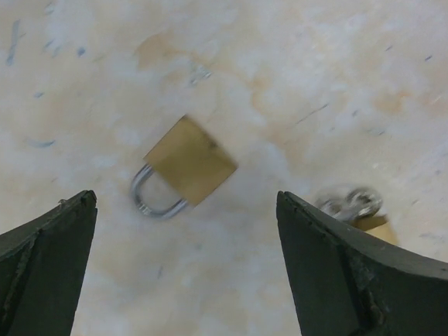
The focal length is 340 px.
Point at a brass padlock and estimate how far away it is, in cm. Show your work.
Location: (186, 158)
Opposite edges: (151, 149), (202, 200)
Apparent size = √((202 − 151)² + (200 − 149)²) = 72 px
Actual size ≈ 3.8 cm
Depth = focal length × actual size / apparent size = 340 × 3.8 / 72 = 17.9 cm
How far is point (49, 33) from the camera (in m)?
0.171
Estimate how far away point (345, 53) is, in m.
0.148
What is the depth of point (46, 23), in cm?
17.0
